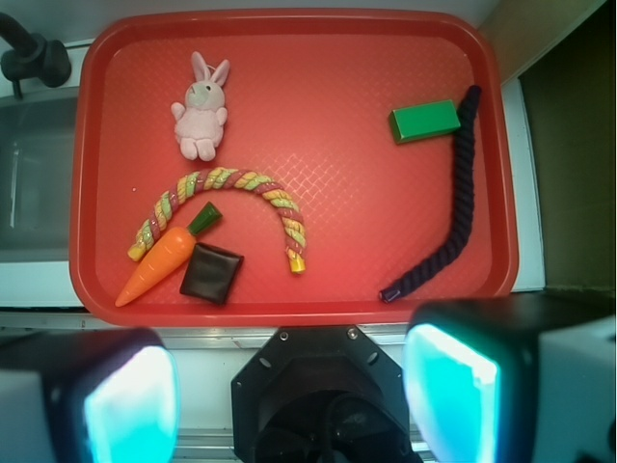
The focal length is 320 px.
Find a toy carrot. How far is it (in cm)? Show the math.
Position in the image: (162, 258)
Endpoints: (117, 306), (215, 207)
Apparent size = √((215 − 117)² + (306 − 207)²) = 139 px
Real size ≈ 12.7 cm
Depth = focal length × real size / apparent size = 320 × 12.7 / 139 = 29.2 cm
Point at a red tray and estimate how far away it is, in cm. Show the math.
Position in the image: (289, 29)
Endpoints: (73, 168), (509, 168)
Apparent size = 509 − 73 = 436 px
Real size ≈ 41.5 cm
Depth = focal length × real size / apparent size = 320 × 41.5 / 436 = 30.5 cm
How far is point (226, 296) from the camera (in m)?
0.279
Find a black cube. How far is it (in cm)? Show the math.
Position in the image: (211, 273)
Endpoints: (202, 299), (221, 248)
Apparent size = √((221 − 202)² + (299 − 248)²) = 54 px
Real size ≈ 4.7 cm
Depth = focal length × real size / apparent size = 320 × 4.7 / 54 = 27.9 cm
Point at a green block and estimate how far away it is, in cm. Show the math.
Position in the image: (424, 122)
Endpoints: (392, 127), (456, 115)
Apparent size = √((456 − 392)² + (127 − 115)²) = 65 px
Real size ≈ 6.4 cm
Depth = focal length × real size / apparent size = 320 × 6.4 / 65 = 31.5 cm
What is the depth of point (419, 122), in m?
0.296
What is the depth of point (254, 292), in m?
0.293
